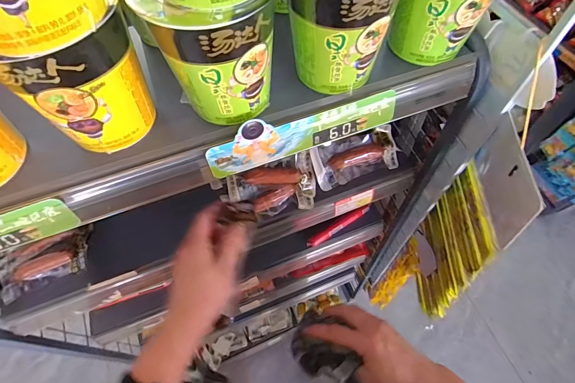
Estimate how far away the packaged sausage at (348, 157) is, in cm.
53.6
